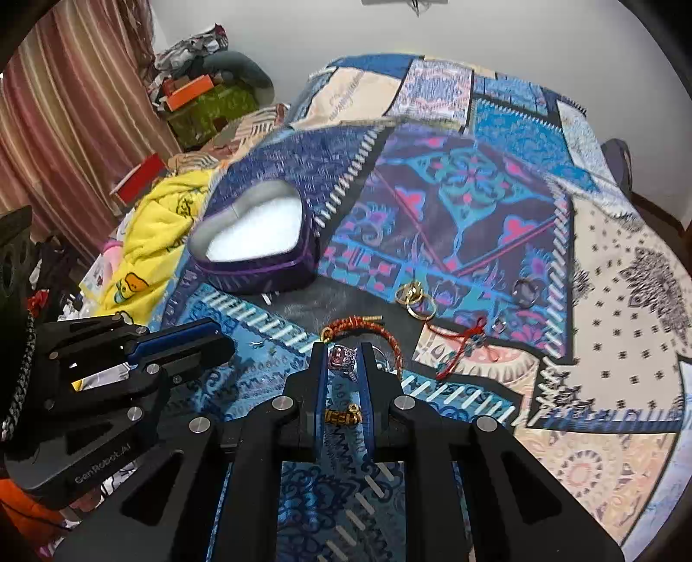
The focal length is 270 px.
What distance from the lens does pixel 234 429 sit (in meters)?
0.071

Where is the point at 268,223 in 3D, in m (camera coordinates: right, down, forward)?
(-0.052, -0.047, 0.196)

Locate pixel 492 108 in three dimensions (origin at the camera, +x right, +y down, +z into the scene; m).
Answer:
(0.332, -0.378, 0.404)

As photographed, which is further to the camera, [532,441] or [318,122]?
[318,122]

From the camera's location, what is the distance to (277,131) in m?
0.403

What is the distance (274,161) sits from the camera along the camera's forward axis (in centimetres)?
28.2

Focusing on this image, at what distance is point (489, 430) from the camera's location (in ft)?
0.210

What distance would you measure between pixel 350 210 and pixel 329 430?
167mm

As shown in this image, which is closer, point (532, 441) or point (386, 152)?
point (532, 441)

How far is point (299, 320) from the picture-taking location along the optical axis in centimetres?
17.0

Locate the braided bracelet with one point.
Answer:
(376, 335)

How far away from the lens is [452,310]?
6.37 inches

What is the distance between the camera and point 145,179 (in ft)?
2.928

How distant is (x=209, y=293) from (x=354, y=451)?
0.505 ft

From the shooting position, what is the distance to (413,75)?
1.609 feet

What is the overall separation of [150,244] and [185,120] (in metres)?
1.347

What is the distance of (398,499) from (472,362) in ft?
0.287

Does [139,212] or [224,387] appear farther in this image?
[139,212]
